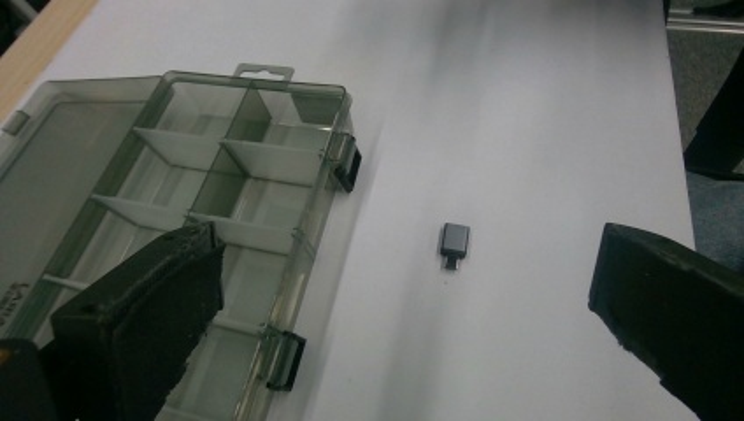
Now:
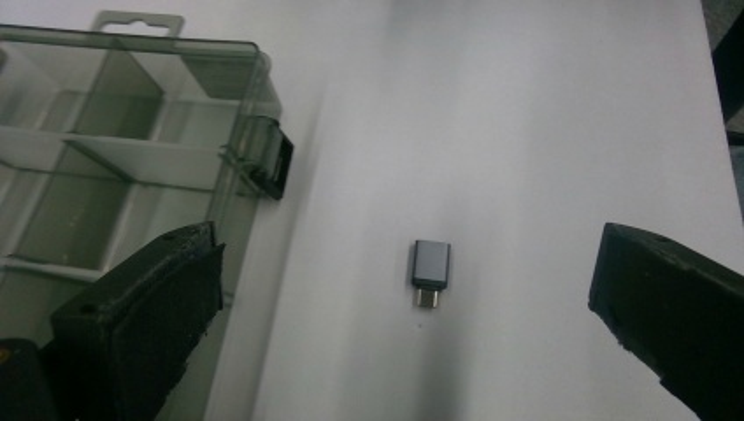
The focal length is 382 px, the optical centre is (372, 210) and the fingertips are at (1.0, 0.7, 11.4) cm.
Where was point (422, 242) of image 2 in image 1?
[450, 224]
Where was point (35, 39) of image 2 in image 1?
[198, 81]
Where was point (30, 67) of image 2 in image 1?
[186, 99]
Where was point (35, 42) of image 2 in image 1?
[198, 83]
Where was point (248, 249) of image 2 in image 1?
[325, 226]
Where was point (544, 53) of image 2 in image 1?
[546, 97]
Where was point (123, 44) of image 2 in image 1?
[255, 85]
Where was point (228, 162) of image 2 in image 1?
[325, 161]
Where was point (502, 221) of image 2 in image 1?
[509, 214]
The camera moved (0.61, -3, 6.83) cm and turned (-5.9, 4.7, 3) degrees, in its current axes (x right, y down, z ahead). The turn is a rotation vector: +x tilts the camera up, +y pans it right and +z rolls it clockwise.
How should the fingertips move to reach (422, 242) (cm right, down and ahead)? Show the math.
Same point in image 1: (450, 224)
Lens distortion: small
With the camera's turn undone = (450, 224) rotated by (5.9, -4.7, -3) degrees = (418, 181)
Disparity in y = 181 − 242 = -61 px
Pixels from centre = 181 − 210 = -29 px
Depth = (focal length × move down − pixels from centre × move ahead) ÷ disparity = (382 × (-3) − (-29) × 6.83) ÷ (-61) = (-1146 − (-198.07)) ÷ (-61) = -947.93 ÷ (-61) = 15.5 cm
Right of the camera = (x − centre x) × depth ÷ focal length = (422 − 372) × 15.5 ÷ 382 = 2.0 cm
Down from the camera = (y − centre y) × depth ÷ focal length = (242 − 210) × 15.5 ÷ 382 = 1.3 cm
Offset = (right, down, depth) − fingertips = (2.0, 1.3, 15.5) − (1.0, 0.7, 11.4) = (1.0, 0.6, 4.1) cm
Between the fingers? no
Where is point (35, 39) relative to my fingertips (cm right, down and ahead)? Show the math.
Same point in image 1: (198, 81)
Lens distortion: small
With the camera's turn undone = (198, 81) rotated by (5.9, -4.7, -3) degrees = (142, 40)
Disparity in x = 142 − 35 = 107 px
Pixels from centre = 142 − 372 = -230 px
Depth = (focal length × move right − pixels from centre × move ahead) ÷ disparity = (382 × 0.61 − (-230) × 6.83) ÷ 107 = (233.02 − (-1570.9)) ÷ 107 = 1803.92 ÷ 107 = 16.9 cm
Right of the camera = (x − centre x) × depth ÷ focal length = (35 − 372) × 16.9 ÷ 382 = -14.9 cm
Down from the camera = (y − centre y) × depth ÷ focal length = (39 − 210) × 16.9 ÷ 382 = -7.6 cm
Offset = (right, down, depth) − fingertips = (-14.9, -7.6, 16.9) − (1.0, 0.7, 11.4) = (-15.9, -8.3, 5.5) cm
Between the fingers? no
